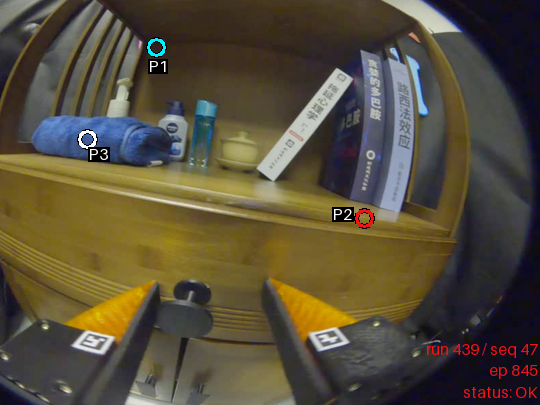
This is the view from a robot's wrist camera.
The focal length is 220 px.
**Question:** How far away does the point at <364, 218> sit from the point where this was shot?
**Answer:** The distance from the camera to the point at <364, 218> comes out to 163 mm.

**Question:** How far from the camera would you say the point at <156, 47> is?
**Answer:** The scene depth at the point at <156, 47> is 358 mm.

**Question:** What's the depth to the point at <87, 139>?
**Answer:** The point at <87, 139> sits 162 mm from the camera.

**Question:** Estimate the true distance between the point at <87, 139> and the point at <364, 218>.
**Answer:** The distance separating the point at <87, 139> and the point at <364, 218> is roughly 273 mm.

